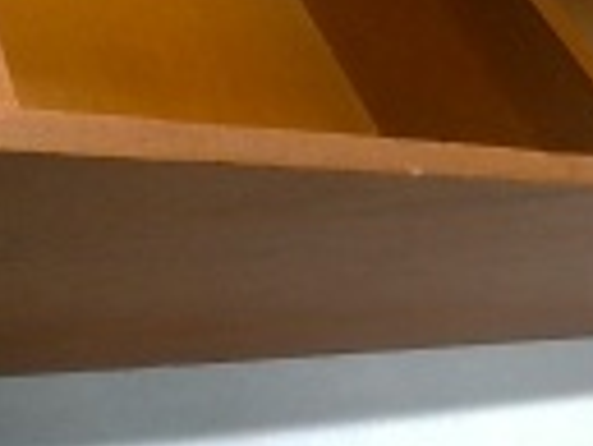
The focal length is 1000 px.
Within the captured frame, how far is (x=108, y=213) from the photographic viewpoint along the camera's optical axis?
12.8cm

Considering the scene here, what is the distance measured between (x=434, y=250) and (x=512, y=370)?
0.184 ft

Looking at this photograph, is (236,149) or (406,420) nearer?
(236,149)

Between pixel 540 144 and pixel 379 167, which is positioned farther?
pixel 540 144

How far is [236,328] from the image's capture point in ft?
0.550

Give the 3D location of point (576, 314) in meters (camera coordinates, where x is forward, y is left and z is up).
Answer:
(0.221, -0.059, -0.020)

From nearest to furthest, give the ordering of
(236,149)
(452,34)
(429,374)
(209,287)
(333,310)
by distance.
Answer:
(236,149) < (209,287) < (333,310) < (429,374) < (452,34)

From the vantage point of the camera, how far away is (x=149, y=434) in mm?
158

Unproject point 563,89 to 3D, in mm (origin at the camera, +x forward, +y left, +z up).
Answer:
(208, -52, 26)

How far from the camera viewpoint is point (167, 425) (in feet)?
0.528

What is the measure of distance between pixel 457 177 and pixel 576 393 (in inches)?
3.46

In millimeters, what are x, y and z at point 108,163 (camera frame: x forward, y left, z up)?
(119, 23, 7)

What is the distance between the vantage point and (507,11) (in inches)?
8.61

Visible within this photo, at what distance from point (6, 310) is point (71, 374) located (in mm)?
25

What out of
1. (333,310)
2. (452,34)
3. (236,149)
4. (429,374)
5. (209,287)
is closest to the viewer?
(236,149)

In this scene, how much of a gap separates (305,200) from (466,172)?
0.090 feet

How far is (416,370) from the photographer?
200 mm

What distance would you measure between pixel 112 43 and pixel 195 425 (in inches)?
3.73

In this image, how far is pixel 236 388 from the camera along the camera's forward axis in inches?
6.83

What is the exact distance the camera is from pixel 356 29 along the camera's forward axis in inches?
10.01

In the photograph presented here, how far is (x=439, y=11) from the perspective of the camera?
23.3 cm

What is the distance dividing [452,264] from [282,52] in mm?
92
